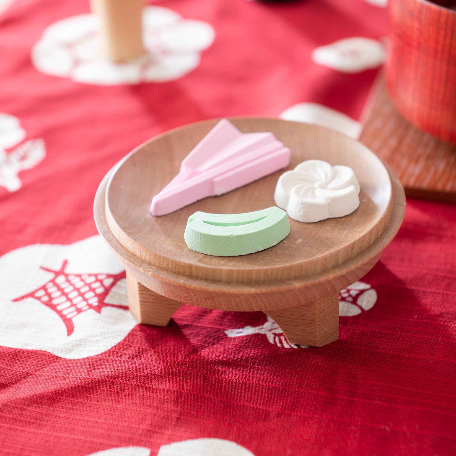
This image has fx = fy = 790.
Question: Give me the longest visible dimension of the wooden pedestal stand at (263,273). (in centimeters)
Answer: 9.6 cm

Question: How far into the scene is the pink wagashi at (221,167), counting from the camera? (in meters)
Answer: 0.282 m

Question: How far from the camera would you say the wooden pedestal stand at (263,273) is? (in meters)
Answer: 0.240 m

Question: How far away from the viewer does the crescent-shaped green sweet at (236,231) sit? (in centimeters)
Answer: 24.7 cm

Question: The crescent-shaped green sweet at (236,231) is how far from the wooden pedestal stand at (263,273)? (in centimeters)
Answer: 1.6 cm

